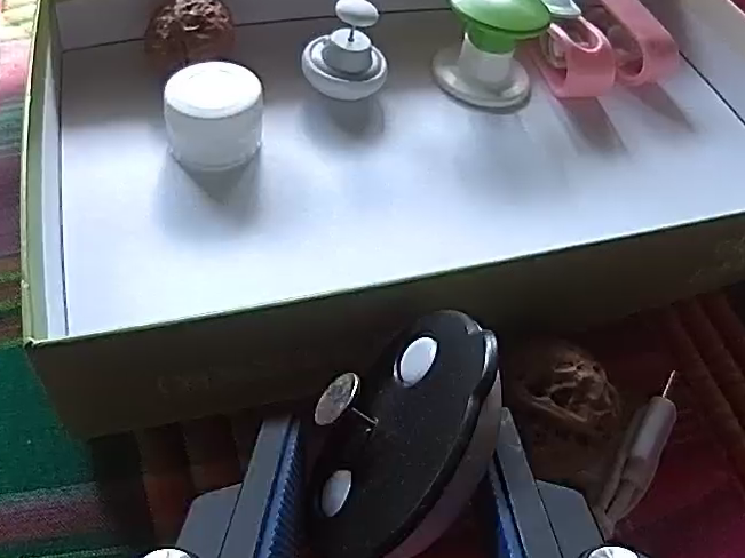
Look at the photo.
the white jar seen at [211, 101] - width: 2.6 centimeters
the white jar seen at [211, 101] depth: 18.0 centimeters
